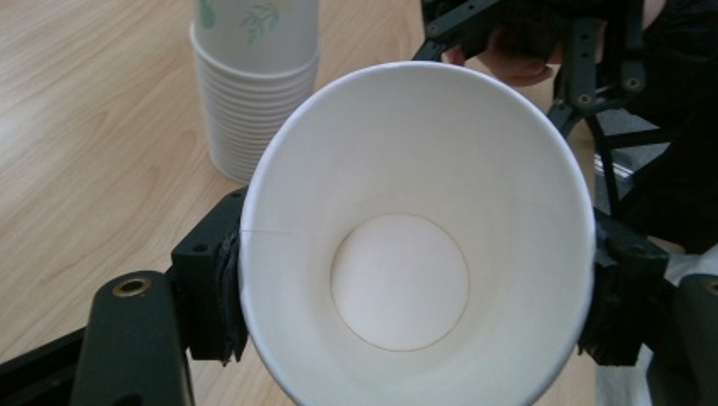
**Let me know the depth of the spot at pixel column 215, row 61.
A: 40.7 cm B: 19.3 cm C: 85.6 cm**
B

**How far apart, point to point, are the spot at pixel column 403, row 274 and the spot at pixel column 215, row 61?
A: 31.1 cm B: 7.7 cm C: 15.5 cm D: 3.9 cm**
C

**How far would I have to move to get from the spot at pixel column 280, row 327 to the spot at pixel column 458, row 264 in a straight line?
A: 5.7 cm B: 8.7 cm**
A

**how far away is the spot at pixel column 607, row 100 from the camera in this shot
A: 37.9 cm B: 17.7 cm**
B

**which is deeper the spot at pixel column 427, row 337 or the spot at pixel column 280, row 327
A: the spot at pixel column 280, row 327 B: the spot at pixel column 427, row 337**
B

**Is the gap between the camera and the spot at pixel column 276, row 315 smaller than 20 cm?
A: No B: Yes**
B

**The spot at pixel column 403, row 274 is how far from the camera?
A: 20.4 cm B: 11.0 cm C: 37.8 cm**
B

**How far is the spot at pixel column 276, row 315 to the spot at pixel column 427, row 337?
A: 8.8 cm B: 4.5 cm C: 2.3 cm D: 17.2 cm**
B

